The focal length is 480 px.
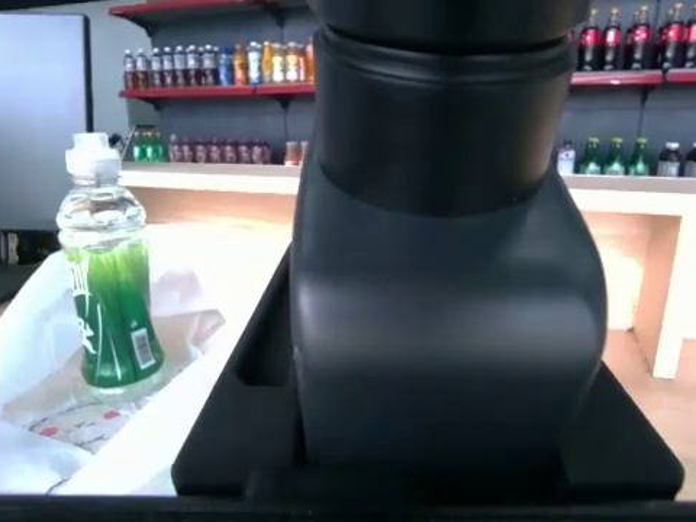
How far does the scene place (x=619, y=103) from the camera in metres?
1.782

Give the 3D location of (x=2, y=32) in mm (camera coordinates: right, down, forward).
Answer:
(-432, -287, 605)

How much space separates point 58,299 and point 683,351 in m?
0.630

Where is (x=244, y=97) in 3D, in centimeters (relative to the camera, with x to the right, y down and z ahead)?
(-52.7, -83.4, 243.9)

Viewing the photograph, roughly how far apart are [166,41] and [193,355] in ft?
8.288

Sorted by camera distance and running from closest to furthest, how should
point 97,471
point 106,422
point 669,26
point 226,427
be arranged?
point 226,427 < point 97,471 < point 106,422 < point 669,26

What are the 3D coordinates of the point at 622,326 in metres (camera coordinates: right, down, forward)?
(0.310, 0.074, 0.521)

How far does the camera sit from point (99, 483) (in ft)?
0.929

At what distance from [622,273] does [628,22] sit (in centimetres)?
165.8

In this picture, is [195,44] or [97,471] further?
[195,44]

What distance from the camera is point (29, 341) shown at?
408 mm

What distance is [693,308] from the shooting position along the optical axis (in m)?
0.477

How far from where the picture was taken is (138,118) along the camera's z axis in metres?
2.717

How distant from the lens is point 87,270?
1.305ft

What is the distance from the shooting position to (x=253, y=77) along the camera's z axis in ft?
7.601

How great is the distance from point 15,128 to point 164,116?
84.50 inches

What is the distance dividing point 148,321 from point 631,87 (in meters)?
1.950

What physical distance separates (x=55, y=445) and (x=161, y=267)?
17.3 centimetres

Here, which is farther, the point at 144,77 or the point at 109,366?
the point at 144,77

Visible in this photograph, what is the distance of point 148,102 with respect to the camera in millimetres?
2619

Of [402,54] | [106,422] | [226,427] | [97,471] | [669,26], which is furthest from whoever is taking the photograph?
[669,26]

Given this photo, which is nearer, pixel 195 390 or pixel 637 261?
pixel 195 390

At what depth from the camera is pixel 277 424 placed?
0.074 metres
